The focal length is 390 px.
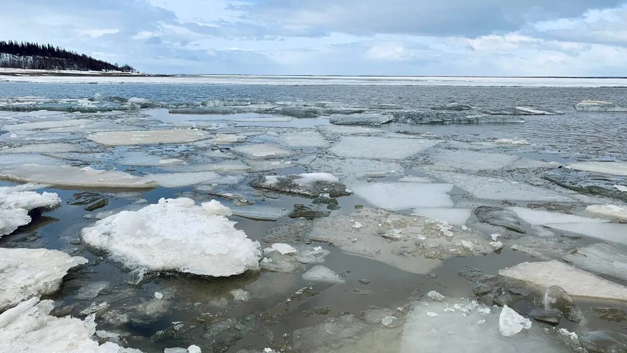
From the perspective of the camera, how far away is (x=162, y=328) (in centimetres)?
212

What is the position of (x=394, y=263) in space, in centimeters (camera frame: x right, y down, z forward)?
(61, 65, 289)

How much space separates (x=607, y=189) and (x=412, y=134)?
507 cm

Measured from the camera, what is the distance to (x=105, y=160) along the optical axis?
608cm

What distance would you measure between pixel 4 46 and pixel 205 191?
90.3m

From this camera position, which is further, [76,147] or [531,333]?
[76,147]

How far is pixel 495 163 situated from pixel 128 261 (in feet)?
17.7

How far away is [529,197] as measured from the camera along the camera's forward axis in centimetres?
438

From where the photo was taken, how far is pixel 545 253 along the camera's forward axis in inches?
120

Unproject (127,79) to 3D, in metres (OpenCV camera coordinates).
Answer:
(-27.82, -14.55, 57.69)

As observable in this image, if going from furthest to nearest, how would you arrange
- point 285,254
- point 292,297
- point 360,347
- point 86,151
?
point 86,151 > point 285,254 > point 292,297 > point 360,347

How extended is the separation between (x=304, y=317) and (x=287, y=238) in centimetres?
111

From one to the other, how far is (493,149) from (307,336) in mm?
6527

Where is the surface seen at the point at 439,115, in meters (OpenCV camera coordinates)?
(4.02, -1.94, 12.34)

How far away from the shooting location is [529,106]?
18.9 metres

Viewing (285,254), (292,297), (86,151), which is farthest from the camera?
(86,151)

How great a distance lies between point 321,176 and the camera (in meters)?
4.88

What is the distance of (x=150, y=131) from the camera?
29.4ft

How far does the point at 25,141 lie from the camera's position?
7461mm

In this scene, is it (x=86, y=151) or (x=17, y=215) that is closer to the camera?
(x=17, y=215)

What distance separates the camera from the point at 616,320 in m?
2.21

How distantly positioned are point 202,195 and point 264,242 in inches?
59.1

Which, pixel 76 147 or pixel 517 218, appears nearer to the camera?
pixel 517 218
